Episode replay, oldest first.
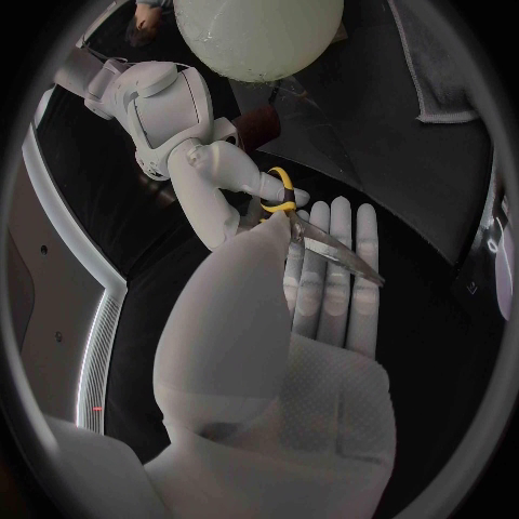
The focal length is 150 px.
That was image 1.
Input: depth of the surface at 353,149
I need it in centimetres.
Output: 15.8
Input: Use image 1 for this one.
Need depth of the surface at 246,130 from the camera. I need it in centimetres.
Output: 29.8
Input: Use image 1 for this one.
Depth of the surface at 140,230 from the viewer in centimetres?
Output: 101.1
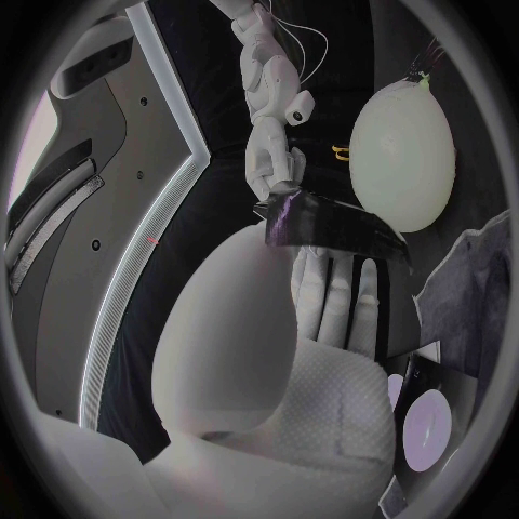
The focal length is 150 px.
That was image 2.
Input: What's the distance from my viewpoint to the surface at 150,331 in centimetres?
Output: 80.4
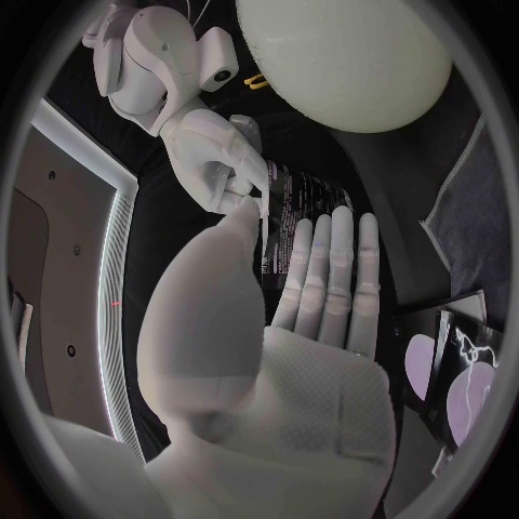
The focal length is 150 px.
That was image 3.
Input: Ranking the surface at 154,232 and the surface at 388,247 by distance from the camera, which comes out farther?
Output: surface at 154,232
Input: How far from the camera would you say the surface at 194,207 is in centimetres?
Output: 75.6
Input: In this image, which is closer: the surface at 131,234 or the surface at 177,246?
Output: surface at 177,246
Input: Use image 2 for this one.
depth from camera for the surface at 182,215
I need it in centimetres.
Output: 120.3
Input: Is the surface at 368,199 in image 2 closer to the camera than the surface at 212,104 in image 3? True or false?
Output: True.
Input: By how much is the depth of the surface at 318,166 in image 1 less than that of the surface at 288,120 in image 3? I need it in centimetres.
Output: 40.6
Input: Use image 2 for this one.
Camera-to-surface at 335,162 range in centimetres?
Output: 88.0
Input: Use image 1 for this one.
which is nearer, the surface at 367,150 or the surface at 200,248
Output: surface at 367,150
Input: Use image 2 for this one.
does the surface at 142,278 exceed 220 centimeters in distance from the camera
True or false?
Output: False.
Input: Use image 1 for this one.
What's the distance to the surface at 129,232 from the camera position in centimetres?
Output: 96.8
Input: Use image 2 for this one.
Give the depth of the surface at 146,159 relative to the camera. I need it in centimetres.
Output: 92.8
